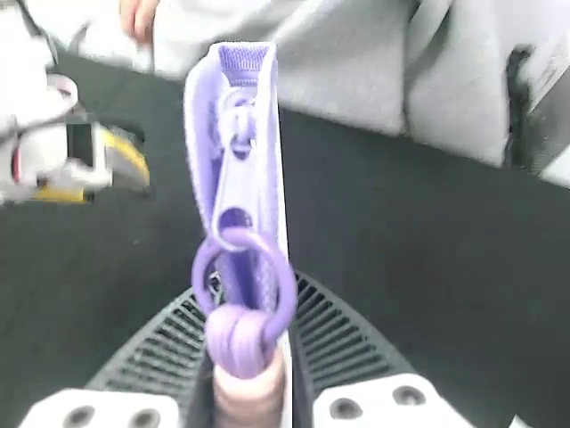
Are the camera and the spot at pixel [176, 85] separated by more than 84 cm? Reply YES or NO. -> NO
